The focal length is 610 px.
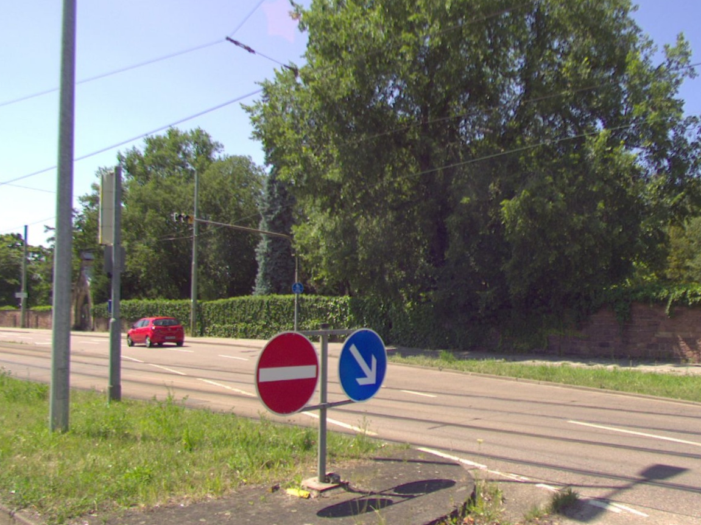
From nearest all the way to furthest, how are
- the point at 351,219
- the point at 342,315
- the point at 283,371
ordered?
the point at 283,371 → the point at 351,219 → the point at 342,315

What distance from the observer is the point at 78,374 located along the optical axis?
1800cm

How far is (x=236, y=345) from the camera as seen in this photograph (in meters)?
32.7

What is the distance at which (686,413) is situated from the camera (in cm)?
933

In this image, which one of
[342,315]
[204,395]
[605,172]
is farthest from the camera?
[342,315]

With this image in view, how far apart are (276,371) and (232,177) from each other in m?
39.2

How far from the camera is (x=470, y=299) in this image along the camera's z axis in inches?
900

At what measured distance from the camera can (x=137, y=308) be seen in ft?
154

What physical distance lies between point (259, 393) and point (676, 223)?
17672 mm

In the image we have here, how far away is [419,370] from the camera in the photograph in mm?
18130

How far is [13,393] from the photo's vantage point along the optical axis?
10.9m

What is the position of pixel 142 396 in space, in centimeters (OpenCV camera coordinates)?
(-406, 259, 1250)

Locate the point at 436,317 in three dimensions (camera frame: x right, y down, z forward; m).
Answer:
(3.48, 2.16, 24.29)

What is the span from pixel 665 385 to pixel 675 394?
47.9 inches

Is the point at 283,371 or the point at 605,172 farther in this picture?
the point at 605,172

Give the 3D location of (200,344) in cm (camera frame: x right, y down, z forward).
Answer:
(-800, 436, 3405)

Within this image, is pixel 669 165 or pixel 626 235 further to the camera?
pixel 669 165

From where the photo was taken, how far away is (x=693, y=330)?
17814 mm

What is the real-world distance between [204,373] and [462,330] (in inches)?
423

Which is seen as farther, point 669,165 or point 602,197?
point 669,165

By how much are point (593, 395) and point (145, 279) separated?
143 ft

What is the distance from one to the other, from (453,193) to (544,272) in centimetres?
444

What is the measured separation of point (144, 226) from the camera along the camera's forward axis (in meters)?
50.6
